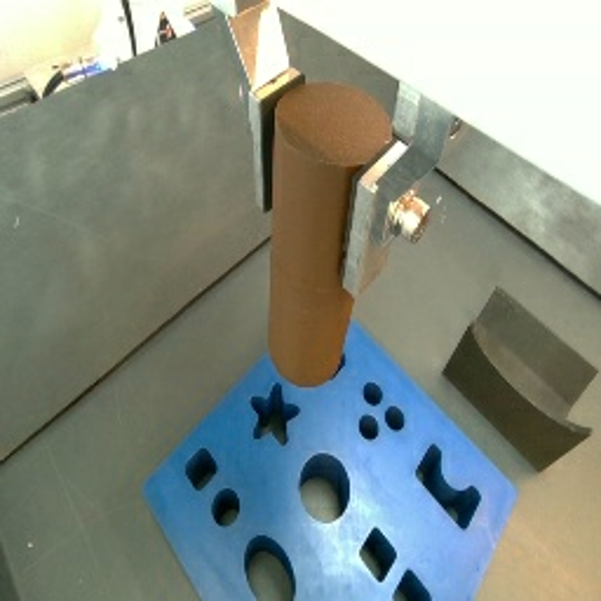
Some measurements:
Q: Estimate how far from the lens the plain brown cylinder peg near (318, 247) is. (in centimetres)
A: 13.6 centimetres.
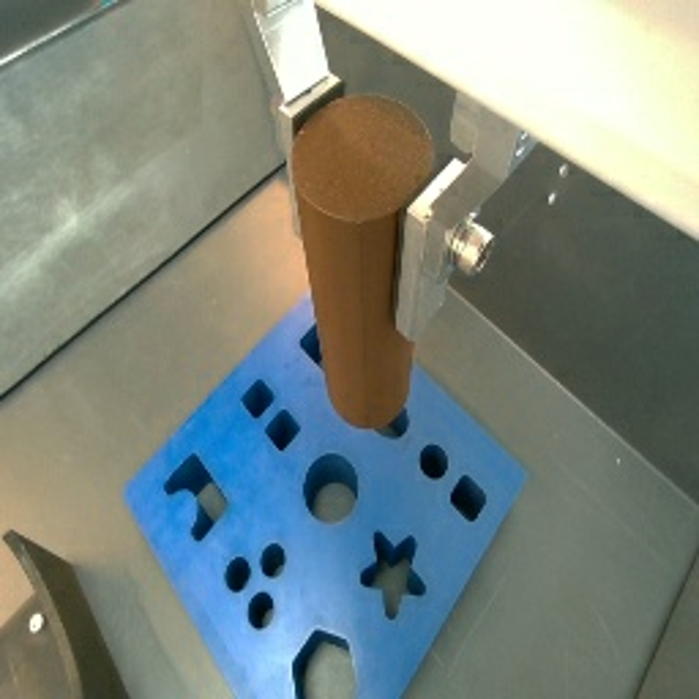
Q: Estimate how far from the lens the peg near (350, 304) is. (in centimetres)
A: 13.2 centimetres.
